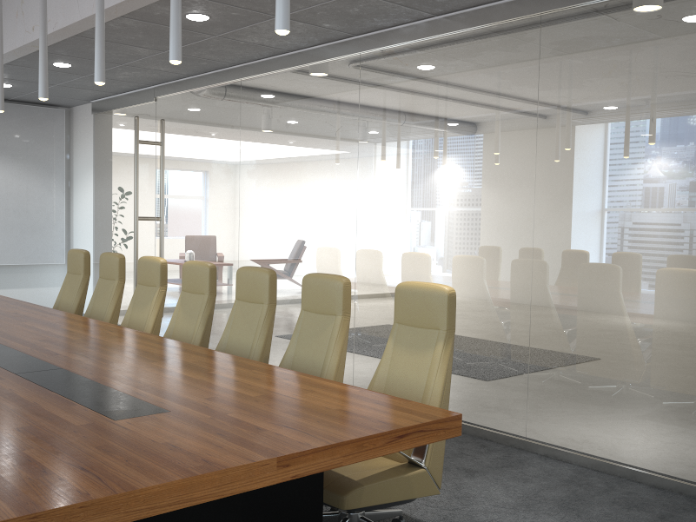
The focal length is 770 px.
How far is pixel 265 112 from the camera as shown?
8.46 m

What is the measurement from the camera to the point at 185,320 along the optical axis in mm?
6223

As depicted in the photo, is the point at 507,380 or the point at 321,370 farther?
the point at 507,380

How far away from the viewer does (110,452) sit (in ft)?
9.17

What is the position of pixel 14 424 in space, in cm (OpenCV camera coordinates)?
(-136, 67, 313)

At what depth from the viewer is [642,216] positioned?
5268mm

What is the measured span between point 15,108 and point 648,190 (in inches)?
387

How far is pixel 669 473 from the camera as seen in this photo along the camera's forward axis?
5.16m

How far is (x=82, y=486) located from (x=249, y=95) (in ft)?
22.2

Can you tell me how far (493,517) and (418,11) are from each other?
404 cm

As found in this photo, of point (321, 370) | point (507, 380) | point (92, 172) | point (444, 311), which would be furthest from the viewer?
point (92, 172)

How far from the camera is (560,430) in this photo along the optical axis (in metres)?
5.77

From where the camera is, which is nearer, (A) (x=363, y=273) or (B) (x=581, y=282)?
(B) (x=581, y=282)

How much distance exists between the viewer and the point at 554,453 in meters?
5.80

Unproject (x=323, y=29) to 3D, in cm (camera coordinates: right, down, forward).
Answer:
(-22, -212, 705)

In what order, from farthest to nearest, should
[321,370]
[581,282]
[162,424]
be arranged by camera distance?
1. [581,282]
2. [321,370]
3. [162,424]

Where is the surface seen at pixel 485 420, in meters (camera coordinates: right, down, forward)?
(1.12, 1.31, 6.29)

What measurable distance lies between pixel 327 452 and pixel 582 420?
326cm

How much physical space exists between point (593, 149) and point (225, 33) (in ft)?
12.0

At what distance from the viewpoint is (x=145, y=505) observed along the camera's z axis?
244 centimetres

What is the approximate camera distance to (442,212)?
21.6 feet

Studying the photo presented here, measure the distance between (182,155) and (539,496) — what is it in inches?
257

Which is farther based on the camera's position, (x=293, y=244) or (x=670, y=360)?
(x=293, y=244)
